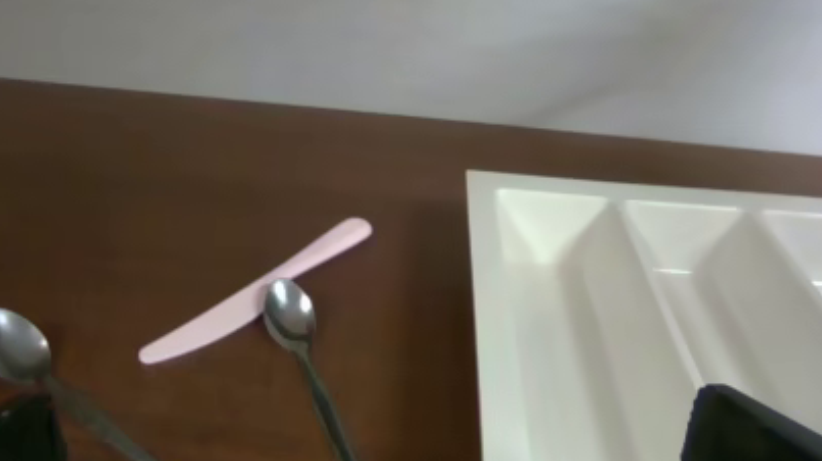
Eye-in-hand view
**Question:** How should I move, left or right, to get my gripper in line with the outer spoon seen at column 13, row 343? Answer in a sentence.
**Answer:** In the photo, the outer spoon seen at column 13, row 343 is found to the left of the gripper.

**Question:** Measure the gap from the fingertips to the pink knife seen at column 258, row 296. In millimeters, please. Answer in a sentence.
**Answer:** The gap between the jaw tips and the pink knife seen at column 258, row 296 is about 296 mm.

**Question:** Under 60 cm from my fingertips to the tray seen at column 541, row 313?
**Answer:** yes

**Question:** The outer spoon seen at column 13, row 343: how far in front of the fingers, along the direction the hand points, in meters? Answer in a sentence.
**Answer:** Looking down the gripper's axis, the fingertips are behind the outer spoon seen at column 13, row 343 by 0.183 m.

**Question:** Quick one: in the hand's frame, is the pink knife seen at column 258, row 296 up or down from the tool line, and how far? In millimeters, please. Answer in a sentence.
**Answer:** The gripper's vertical error to the pink knife seen at column 258, row 296, expressed in its own frame, is 150 mm down.

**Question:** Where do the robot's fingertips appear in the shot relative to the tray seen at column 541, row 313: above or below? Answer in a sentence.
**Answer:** The robot's fingertips appear below the tray seen at column 541, row 313 in the shot.

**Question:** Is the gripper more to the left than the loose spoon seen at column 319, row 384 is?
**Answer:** no

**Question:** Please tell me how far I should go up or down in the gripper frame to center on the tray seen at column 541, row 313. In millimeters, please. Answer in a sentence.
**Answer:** The up/down move of the end effector in its own frame that lines it up with the tray seen at column 541, row 313 is 162 mm down.

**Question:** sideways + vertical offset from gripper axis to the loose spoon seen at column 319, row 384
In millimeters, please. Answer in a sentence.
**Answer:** To center the loose spoon seen at column 319, row 384 on the tool axis, the gripper moves 30 mm to the left and 158 mm down.

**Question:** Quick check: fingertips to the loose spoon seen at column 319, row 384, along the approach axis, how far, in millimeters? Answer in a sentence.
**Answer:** The loose spoon seen at column 319, row 384 lies ahead of the gripper tips, along the gripper axis, by 181 mm.

